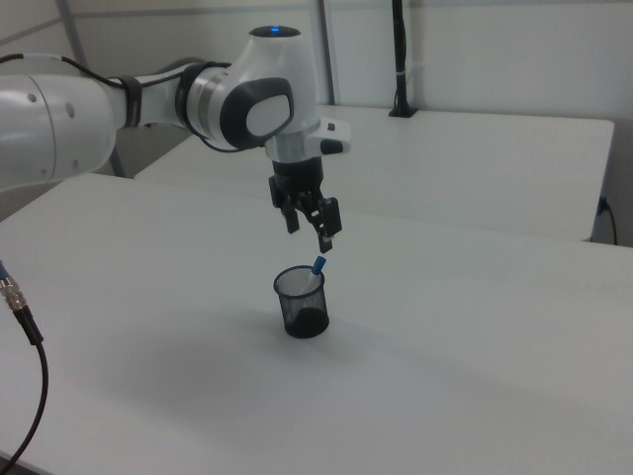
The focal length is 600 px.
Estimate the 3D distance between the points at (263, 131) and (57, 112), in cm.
26.2
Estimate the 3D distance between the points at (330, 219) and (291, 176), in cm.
8.8
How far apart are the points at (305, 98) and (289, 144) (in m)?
0.069
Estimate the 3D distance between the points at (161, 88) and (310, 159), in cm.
23.0
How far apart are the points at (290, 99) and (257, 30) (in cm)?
9.8
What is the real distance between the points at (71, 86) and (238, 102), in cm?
20.2
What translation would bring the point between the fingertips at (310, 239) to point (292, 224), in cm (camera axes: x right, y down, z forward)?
-3.0, -2.7, 1.5
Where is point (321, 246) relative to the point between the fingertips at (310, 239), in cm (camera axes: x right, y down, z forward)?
1.9, 1.1, -4.4
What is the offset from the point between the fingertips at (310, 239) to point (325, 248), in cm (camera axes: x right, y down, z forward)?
2.6, 1.4, -4.2
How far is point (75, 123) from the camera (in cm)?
59.0
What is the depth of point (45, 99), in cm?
57.9
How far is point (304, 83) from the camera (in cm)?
80.2
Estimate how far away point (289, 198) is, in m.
0.938
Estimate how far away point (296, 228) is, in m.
1.020
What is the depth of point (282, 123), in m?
0.784
